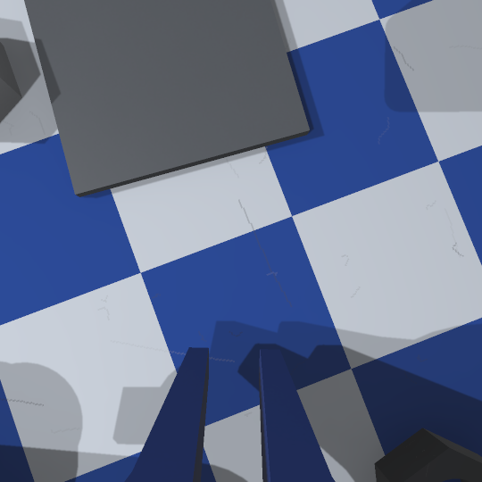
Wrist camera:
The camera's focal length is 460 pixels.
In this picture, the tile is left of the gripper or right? The tile? left.
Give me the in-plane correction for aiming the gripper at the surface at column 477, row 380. The offset is 7.6cm to the right and 1.5cm down.
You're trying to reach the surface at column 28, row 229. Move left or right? Left, judging by the image.
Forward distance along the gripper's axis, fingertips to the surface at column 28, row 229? The surface at column 28, row 229: 2.9cm.
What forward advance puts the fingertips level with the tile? Close to 4.9cm.
